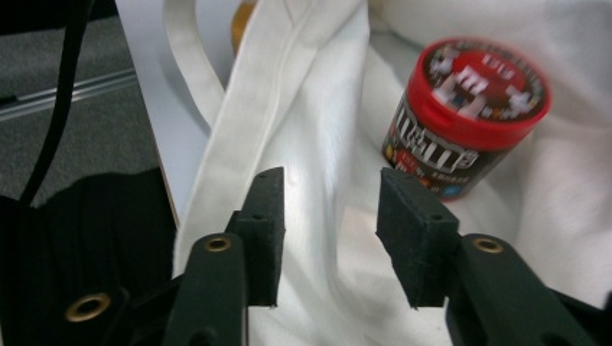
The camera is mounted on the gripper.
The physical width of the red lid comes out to 59 mm.
